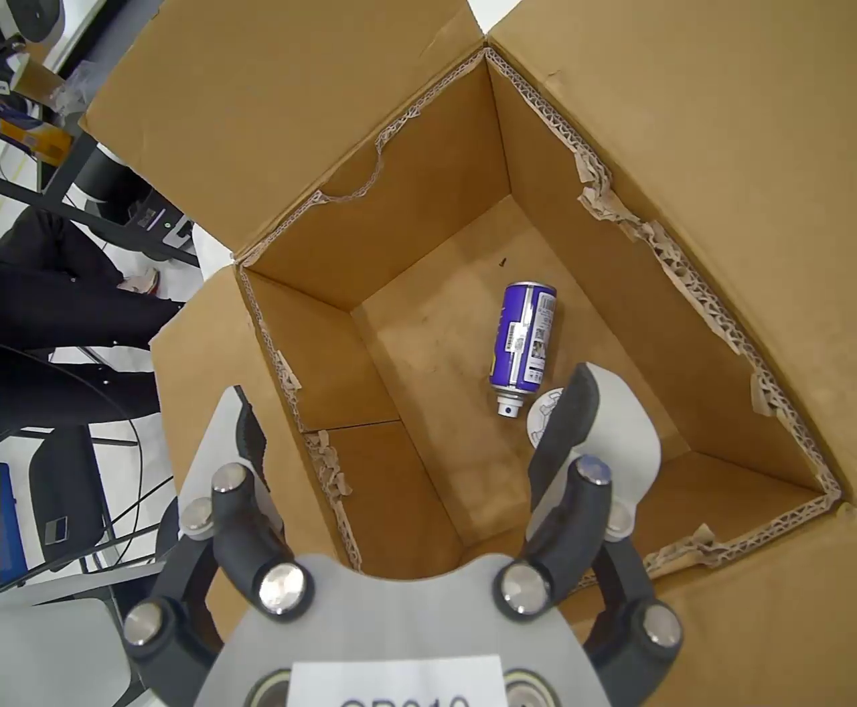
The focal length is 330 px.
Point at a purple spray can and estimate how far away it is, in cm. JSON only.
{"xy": [522, 334], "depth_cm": 27.2}
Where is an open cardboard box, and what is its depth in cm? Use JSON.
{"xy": [267, 101], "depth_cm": 19.5}
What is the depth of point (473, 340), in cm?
32.8
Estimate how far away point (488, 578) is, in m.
0.062
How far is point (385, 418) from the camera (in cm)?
32.3
